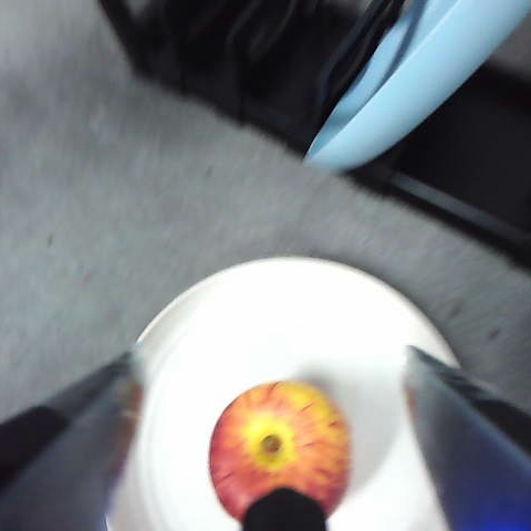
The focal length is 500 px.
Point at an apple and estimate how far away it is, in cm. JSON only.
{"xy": [281, 436], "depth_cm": 22.4}
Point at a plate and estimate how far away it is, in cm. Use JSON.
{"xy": [320, 323], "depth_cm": 29.9}
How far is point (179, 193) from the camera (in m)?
0.351
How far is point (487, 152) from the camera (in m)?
0.324
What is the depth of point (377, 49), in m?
0.282
